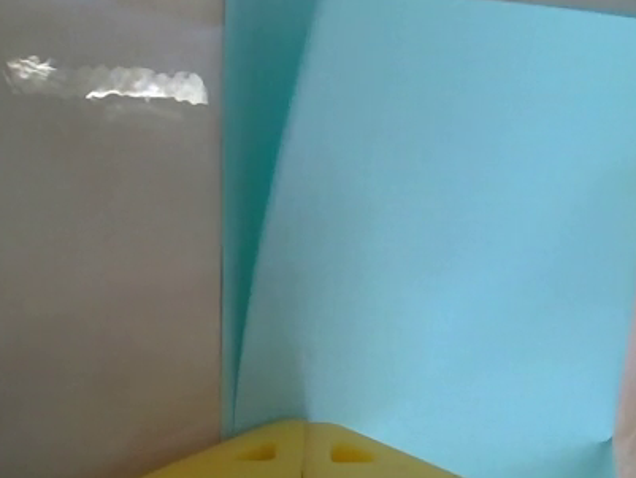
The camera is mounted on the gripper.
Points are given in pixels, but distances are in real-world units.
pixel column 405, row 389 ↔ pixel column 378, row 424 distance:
0.3 inches.
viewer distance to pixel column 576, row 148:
4.2 inches.
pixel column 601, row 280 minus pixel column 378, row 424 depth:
1.1 inches.
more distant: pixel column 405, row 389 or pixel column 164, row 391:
Pixel column 405, row 389.
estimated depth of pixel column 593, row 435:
5.9 inches.
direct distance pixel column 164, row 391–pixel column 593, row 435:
4.5 inches.
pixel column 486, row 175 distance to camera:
3.8 inches.
